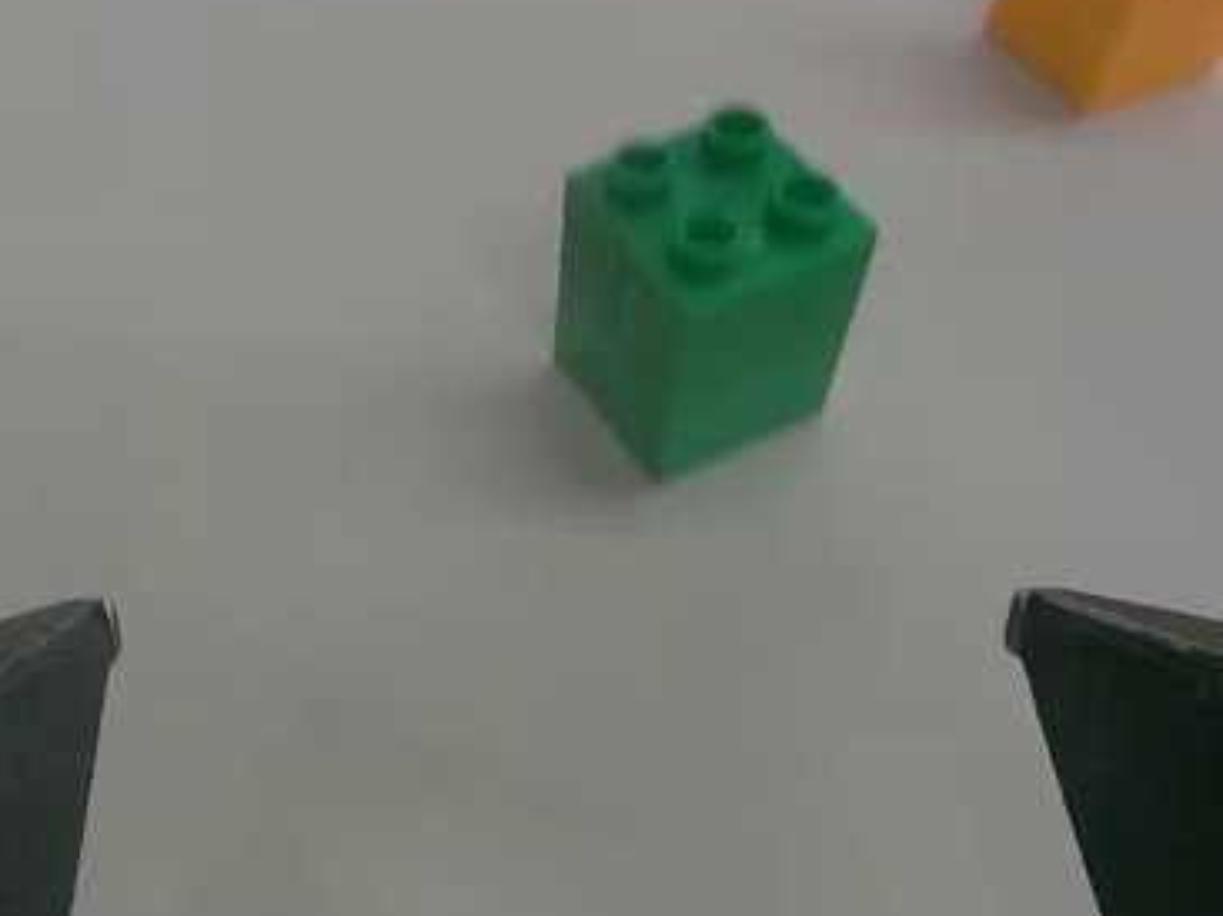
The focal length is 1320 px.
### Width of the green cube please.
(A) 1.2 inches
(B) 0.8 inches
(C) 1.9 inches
C

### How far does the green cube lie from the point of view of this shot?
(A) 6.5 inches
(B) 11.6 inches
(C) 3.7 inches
A

